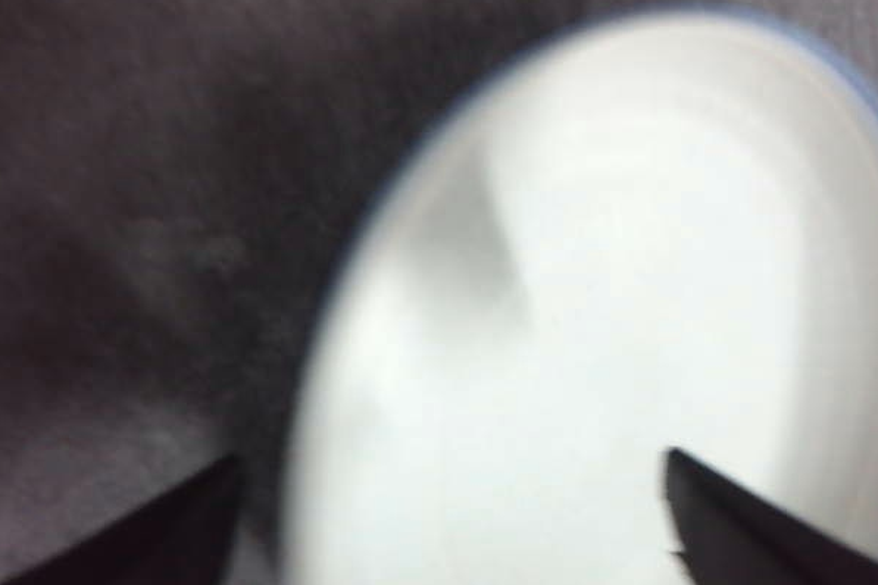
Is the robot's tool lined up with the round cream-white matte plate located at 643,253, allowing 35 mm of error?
no
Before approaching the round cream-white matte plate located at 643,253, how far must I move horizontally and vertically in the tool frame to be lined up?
right by 51 mm, up by 20 mm
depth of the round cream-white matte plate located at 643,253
approximately 187 mm
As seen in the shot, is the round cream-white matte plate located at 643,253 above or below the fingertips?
above
